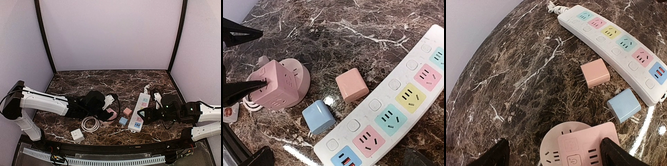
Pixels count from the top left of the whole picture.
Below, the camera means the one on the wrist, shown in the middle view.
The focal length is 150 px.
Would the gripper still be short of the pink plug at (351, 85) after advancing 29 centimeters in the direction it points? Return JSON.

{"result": false}

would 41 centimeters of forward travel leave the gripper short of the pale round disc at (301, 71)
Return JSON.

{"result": false}

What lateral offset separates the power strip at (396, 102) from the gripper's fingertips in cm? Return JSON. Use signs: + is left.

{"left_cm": -8.0}

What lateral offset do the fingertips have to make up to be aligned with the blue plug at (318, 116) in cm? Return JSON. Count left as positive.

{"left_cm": 3.2}

